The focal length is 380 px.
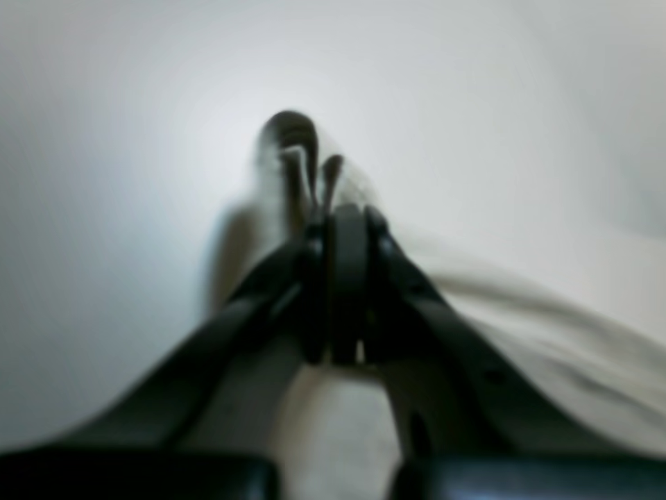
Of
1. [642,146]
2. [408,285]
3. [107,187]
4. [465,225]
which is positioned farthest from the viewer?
[642,146]

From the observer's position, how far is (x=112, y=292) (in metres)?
0.15

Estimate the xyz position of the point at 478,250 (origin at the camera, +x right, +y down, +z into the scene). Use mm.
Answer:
(84, 0, 218)

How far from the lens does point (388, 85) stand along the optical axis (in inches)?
8.95

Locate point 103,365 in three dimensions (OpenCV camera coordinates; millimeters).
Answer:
(-88, 44, 145)

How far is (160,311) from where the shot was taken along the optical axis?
156 millimetres

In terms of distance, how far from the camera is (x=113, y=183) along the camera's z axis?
0.16 metres

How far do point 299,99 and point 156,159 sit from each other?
8.0 cm

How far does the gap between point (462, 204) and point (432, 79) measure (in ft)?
0.28

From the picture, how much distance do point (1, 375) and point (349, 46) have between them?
0.749ft

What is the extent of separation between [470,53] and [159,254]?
239 mm

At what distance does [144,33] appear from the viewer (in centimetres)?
18.4

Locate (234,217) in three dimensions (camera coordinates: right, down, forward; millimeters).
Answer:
(-46, -15, 175)

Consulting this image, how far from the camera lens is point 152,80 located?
0.18m

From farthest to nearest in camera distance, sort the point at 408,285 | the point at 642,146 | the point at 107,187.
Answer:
the point at 642,146
the point at 107,187
the point at 408,285

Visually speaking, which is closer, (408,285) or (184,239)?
(408,285)

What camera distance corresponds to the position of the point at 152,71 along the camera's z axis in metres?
0.18

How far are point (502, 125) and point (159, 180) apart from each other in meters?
0.21

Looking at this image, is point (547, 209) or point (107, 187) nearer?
point (107, 187)

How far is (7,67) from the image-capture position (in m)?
0.16

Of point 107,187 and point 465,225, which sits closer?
point 107,187

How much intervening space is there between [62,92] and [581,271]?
0.30 m

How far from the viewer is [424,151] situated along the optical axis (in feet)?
0.74
